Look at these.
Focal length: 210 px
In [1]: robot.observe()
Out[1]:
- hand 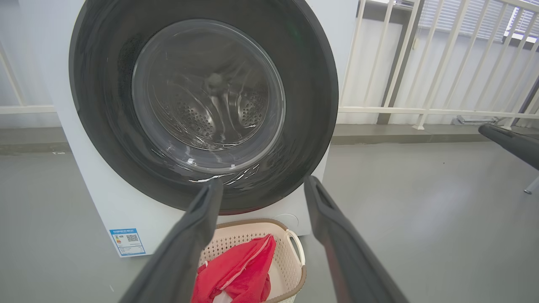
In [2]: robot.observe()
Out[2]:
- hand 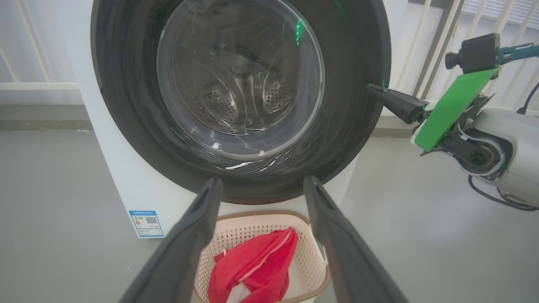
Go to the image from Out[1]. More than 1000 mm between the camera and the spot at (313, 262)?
Nope.

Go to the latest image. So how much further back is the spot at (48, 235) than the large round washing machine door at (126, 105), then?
Roughly 245 mm.

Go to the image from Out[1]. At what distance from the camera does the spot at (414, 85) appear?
Roughly 1623 mm.

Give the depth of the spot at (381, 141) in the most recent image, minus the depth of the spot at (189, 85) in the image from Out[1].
947 mm.

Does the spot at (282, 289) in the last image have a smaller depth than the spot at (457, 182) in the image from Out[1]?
Yep.

